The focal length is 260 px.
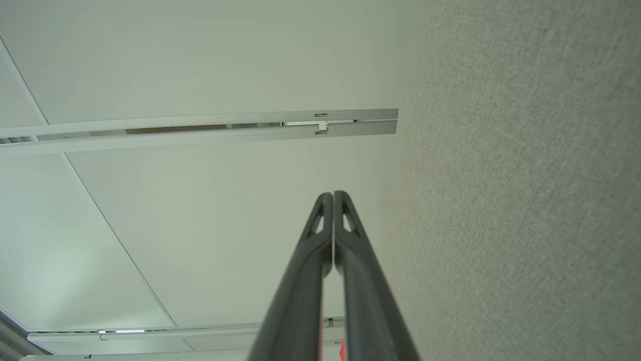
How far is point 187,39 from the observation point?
61.1 centimetres

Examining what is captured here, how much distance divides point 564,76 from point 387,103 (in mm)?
602

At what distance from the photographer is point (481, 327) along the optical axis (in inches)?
8.00

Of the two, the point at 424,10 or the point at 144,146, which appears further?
the point at 144,146

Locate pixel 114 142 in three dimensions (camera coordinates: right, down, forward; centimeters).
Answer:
(-58.7, -10.7, 72.4)

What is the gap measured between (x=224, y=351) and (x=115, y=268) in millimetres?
761

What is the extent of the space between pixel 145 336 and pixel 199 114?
1261 mm

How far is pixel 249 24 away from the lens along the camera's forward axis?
0.597m

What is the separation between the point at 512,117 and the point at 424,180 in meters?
0.138

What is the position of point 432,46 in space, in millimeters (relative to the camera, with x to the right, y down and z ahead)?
(121, -144, 270)

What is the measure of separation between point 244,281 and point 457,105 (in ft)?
3.584

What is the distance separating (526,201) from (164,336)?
165.0 cm

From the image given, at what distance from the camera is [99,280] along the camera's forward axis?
1.044 meters

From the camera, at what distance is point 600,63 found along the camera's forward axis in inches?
4.26

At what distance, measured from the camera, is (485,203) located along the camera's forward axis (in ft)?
0.632

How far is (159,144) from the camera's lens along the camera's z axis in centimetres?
73.2

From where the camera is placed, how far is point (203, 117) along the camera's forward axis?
0.710m

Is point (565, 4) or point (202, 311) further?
point (202, 311)

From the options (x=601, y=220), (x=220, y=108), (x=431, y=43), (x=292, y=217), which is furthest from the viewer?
(x=292, y=217)

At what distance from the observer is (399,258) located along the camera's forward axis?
397 mm

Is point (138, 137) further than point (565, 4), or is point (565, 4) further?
point (138, 137)

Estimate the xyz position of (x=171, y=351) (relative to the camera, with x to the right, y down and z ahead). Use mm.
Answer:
(-806, 932, 1380)

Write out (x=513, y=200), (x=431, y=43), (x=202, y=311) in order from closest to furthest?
(x=513, y=200)
(x=431, y=43)
(x=202, y=311)
